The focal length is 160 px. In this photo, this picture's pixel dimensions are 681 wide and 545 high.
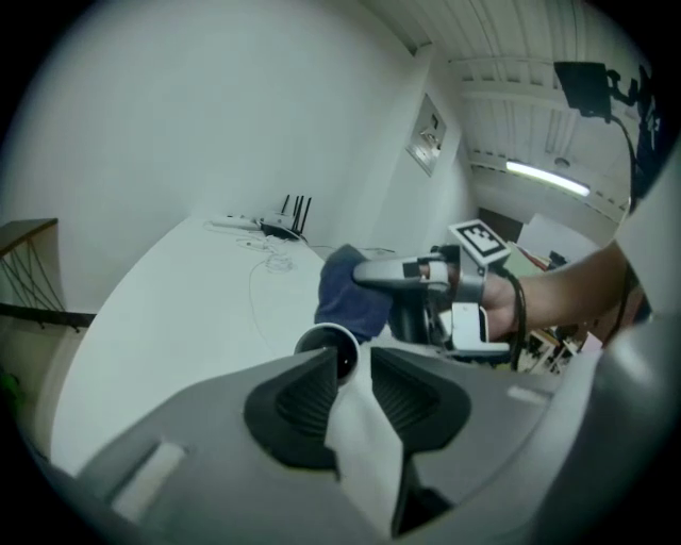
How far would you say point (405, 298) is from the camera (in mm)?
177

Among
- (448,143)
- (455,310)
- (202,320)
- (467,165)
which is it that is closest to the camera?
(455,310)

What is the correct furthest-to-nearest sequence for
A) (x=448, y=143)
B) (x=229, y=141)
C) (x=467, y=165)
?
1. (x=467, y=165)
2. (x=448, y=143)
3. (x=229, y=141)

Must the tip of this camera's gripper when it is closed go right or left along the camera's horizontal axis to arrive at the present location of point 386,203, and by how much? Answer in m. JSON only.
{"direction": "right", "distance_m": 0.283}

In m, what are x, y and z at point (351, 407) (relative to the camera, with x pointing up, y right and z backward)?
(-0.174, 0.007, -0.170)

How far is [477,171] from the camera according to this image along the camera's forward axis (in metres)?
2.28

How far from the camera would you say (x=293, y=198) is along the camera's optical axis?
0.89m

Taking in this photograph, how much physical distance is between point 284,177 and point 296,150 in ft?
0.55

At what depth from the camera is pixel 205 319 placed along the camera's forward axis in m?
0.21

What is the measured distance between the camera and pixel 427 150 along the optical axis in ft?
3.39

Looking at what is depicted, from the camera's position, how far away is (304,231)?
1.04 m

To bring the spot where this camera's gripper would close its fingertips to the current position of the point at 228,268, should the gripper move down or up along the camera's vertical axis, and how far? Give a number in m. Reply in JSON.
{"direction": "up", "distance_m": 0.062}

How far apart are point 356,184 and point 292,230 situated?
2.210ft

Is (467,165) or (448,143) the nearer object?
(448,143)

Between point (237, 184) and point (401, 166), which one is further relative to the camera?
point (401, 166)

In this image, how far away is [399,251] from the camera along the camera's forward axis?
1458 mm

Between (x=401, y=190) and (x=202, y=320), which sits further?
(x=401, y=190)

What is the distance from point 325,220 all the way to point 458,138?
5.719 feet

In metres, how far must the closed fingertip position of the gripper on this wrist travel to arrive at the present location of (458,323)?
0.10

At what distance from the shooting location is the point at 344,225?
1.20m

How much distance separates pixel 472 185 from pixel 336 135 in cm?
314.2

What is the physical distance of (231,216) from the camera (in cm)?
72.9

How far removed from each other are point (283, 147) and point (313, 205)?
39.5 centimetres

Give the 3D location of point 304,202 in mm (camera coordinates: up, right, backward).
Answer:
(360, -213, -780)

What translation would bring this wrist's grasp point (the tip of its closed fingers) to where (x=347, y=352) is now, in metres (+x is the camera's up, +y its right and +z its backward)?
(-0.023, -0.007, -0.031)

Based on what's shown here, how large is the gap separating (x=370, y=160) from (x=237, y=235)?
3.429 ft

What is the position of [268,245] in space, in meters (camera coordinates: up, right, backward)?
(0.103, -0.297, -0.576)
